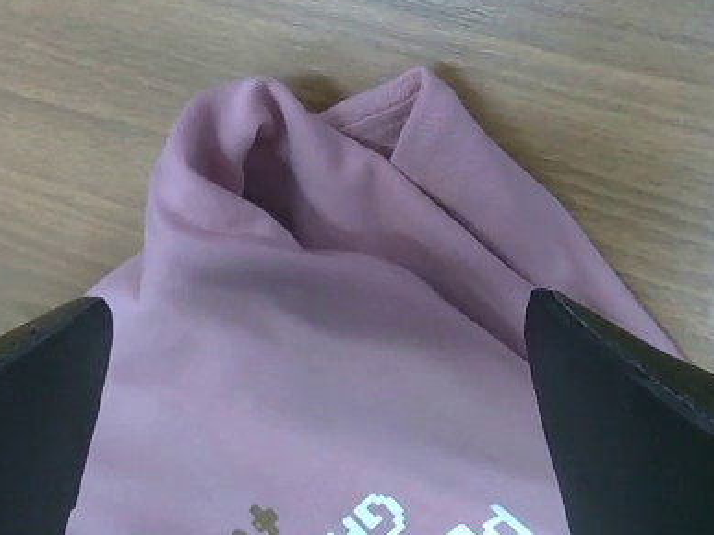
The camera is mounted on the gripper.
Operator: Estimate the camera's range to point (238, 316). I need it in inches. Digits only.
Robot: 7.4
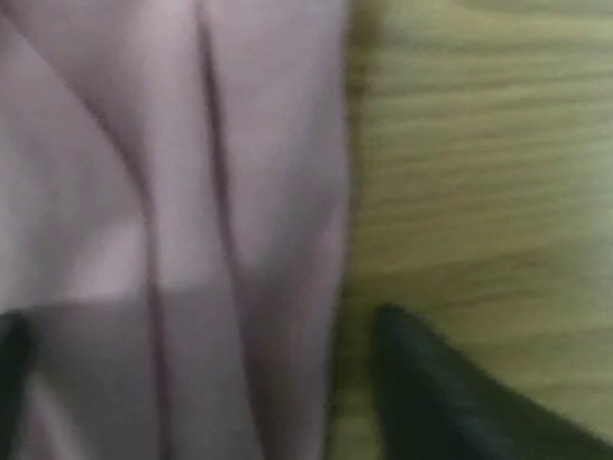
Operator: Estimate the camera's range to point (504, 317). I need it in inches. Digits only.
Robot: 5.6
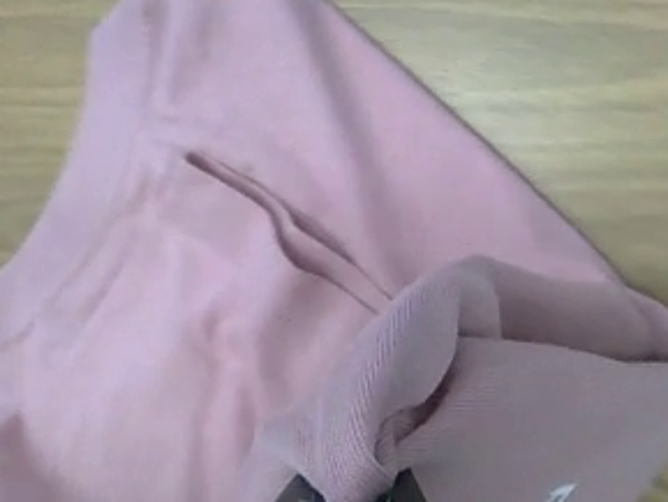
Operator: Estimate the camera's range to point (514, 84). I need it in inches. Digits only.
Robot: 12.1
